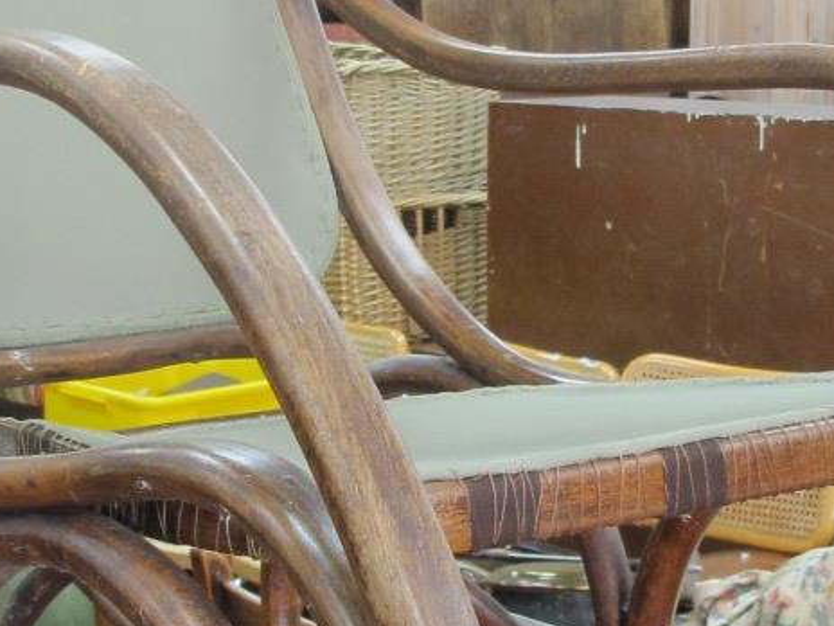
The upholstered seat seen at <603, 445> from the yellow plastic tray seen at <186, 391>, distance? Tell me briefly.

It's about 3.4 ft.

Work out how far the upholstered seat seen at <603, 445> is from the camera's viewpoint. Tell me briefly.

5.9 ft from the camera.

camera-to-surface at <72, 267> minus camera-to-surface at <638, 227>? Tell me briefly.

-5.3 ft, approximately.

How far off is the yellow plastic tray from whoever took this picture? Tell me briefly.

The camera is 9.2 ft from the yellow plastic tray.

